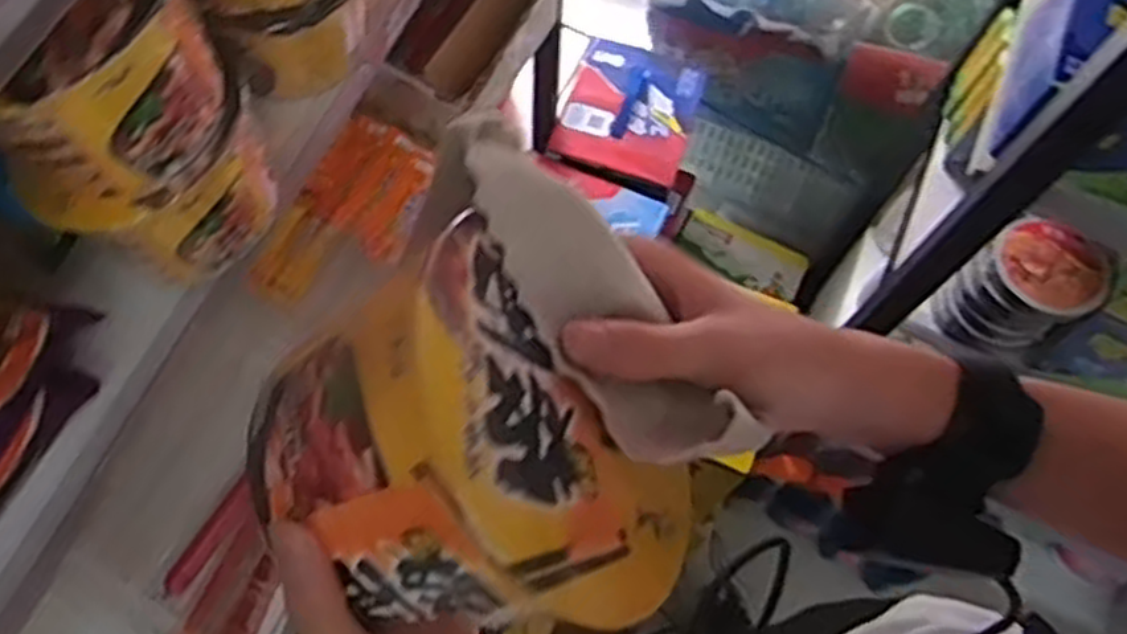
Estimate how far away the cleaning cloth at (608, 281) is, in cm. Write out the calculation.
Endpoints: (454, 122), (707, 458)
Actual size: about 15.3 cm
Size in the image = sqrt((707 - 454)^2 + (458 - 122)^2) = 421 px
Focal length: about 960 px
Distance = focal length * actual size / size in the image = 960 * 15.3 / 421 = 34.9 cm
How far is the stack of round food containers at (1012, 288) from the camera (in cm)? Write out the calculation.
Endpoints: (954, 345), (1076, 232)
Actual size: about 14.6 cm
Size in the image = sqrt((1076 - 954)^2 + (345 - 232)^2) = 166 px
Distance = focal length * actual size / size in the image = 960 * 14.6 / 166 = 84.4 cm
